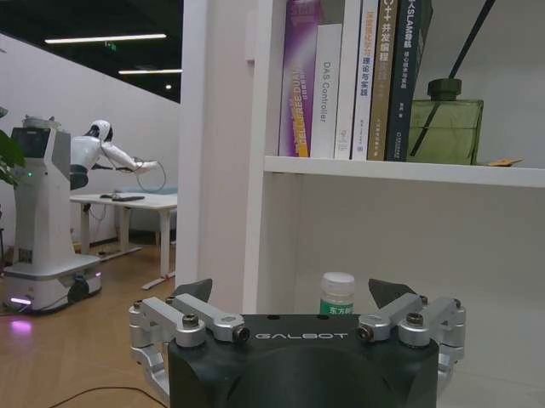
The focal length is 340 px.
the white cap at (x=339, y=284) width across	0.027 meters.
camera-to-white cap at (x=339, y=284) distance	0.400 meters.
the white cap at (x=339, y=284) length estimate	0.040 meters.
